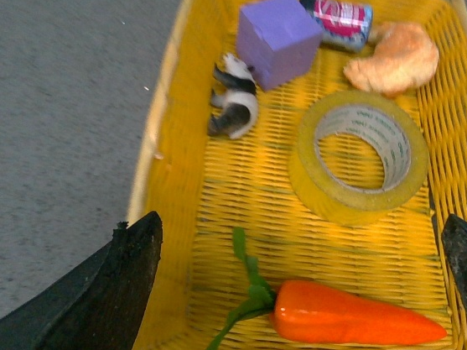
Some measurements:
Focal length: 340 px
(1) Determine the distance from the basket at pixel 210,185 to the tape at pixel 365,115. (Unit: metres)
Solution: 0.150 metres
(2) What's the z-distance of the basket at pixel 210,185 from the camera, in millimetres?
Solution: 292 millimetres
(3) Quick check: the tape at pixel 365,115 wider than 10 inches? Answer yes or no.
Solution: no
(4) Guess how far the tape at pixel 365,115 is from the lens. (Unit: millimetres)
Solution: 297 millimetres
